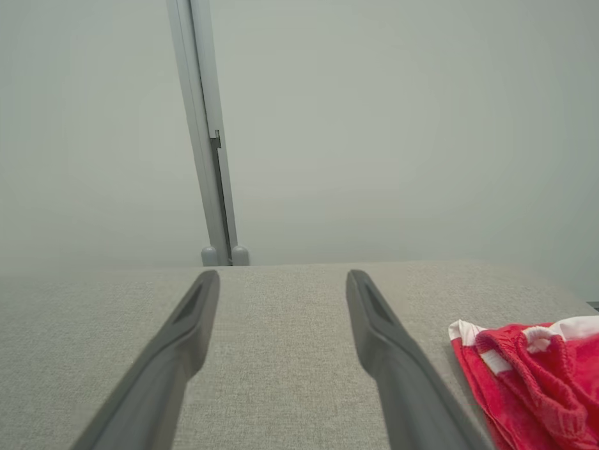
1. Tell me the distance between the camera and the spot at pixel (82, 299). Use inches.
The range from the camera to the spot at pixel (82, 299) is 13.6 in.
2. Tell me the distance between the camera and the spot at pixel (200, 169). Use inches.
The range from the camera to the spot at pixel (200, 169) is 26.6 in.
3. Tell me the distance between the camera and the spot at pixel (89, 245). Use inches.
The range from the camera to the spot at pixel (89, 245) is 29.0 in.
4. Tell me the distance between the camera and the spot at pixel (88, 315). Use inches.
The range from the camera to the spot at pixel (88, 315) is 12.5 in.
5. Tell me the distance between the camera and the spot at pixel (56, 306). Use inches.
The range from the camera to the spot at pixel (56, 306) is 13.1 in.
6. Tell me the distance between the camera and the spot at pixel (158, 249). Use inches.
The range from the camera to the spot at pixel (158, 249) is 29.5 in.
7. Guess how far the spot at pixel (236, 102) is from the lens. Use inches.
The spot at pixel (236, 102) lies at roughly 24.5 in from the camera.
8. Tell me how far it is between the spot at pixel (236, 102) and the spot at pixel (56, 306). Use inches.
Going straight from the spot at pixel (236, 102) to the spot at pixel (56, 306) covers 18.3 in.
